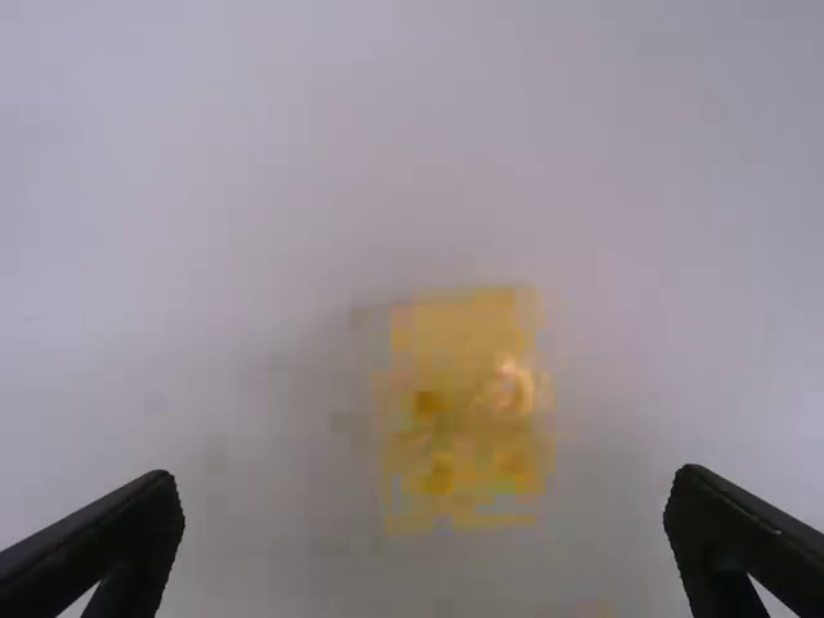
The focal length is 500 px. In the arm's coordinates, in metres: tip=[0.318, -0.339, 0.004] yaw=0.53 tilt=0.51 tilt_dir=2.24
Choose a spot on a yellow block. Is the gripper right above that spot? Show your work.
Yellow block: pixel (470, 340)
Where the gripper would land: (435, 455)
Offset right in the picture ≈ 0.009 m
Offset up in the picture ≈ 0.029 m
Picture right, in the arm's axes = (cos(yaw), sin(yaw)) = (cos(0.53), sin(0.53)) = (0.863, 0.506)
Picture up, in the arm's axes = (-sin(yaw), cos(yaw)) = (-0.506, 0.863)
Move = offset right · picture right + offset up · picture up = 0.009 · (0.863, 0.506) + 0.029 · (-0.506, 0.863) = (-0.007, 0.030) m
Goal = tip + move = (0.318, -0.339) + (-0.007, 0.030) = (0.311, -0.309) m
Length of the move = √((-0.007)² + 0.030²) = 0.031 m
Lined up (within 0.02 m)? 0.031 ≥ 0.02, so no
